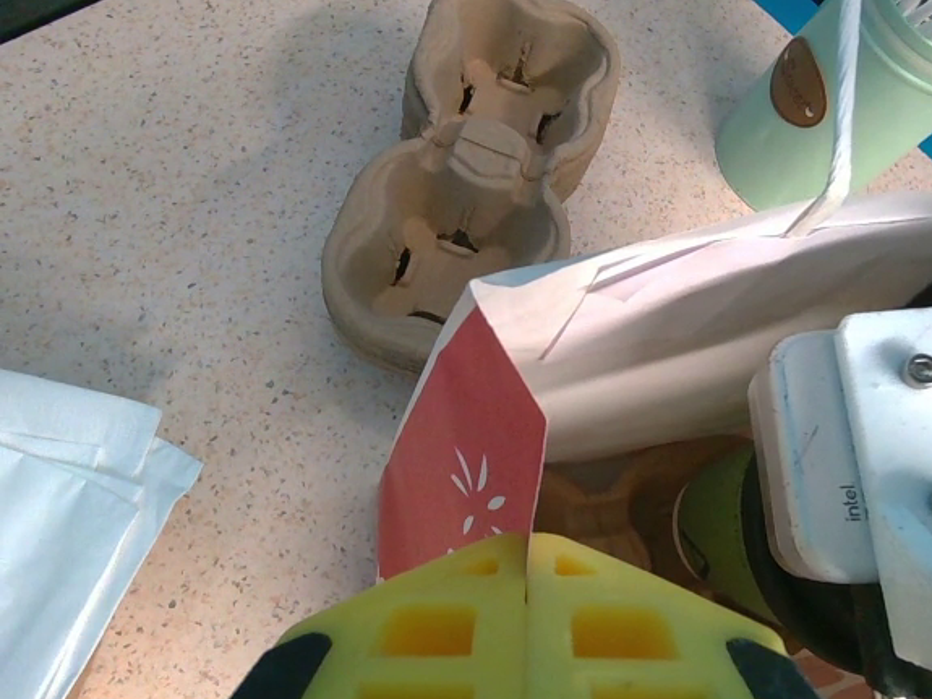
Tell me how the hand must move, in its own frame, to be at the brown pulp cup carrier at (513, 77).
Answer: 0.4 in to the left / 1.6 in up / 12.8 in forward
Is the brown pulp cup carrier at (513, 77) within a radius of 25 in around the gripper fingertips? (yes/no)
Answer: yes
